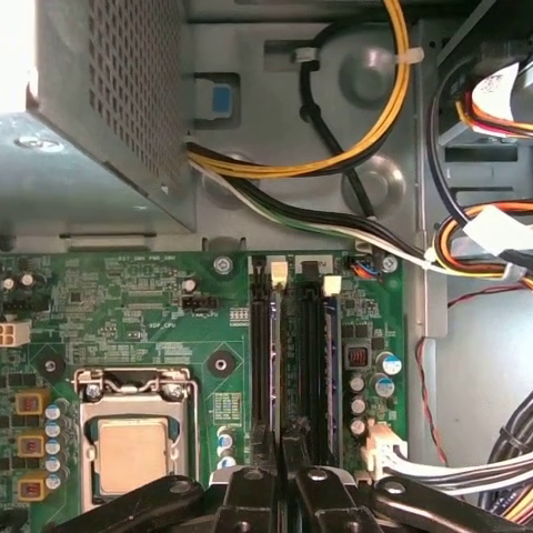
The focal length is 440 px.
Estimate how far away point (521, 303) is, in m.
0.206
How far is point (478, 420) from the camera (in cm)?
20.7
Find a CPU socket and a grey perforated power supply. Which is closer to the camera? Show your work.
CPU socket: at (130, 443), depth ≈ 18.6 cm
Grey perforated power supply: at (94, 143), depth ≈ 7.3 cm
Depths: 7.3 < 18.6
Answer: grey perforated power supply
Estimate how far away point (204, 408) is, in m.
0.191
